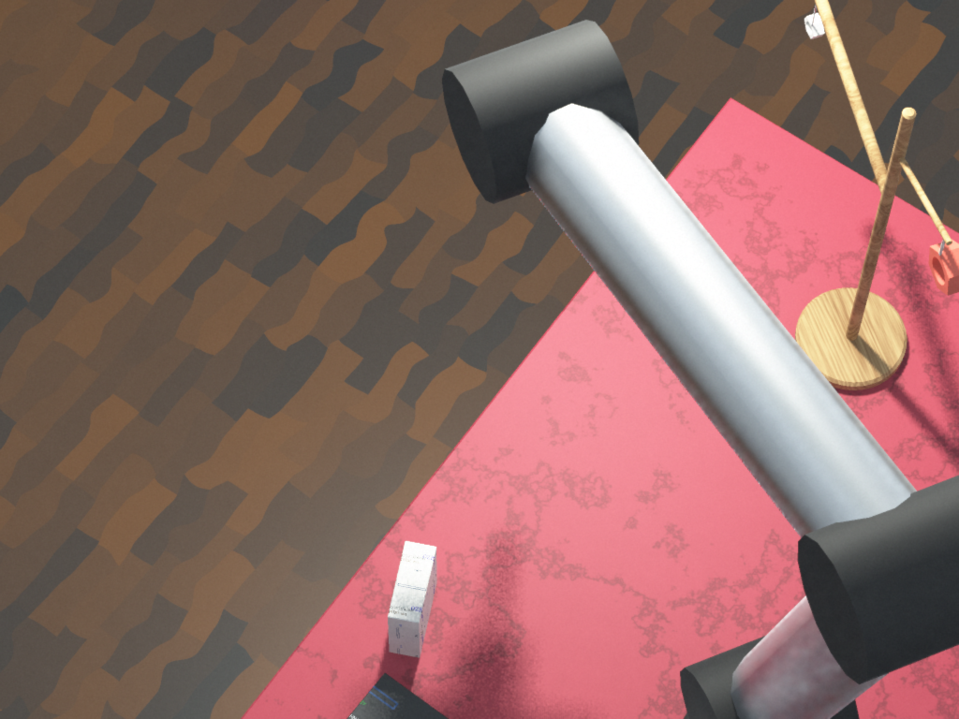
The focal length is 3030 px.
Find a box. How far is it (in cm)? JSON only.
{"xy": [412, 599], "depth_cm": 264.5}
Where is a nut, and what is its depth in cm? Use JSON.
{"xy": [816, 26], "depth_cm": 268.4}
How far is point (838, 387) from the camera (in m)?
2.831
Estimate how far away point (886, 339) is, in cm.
284.4
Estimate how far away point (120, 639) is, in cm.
342.0
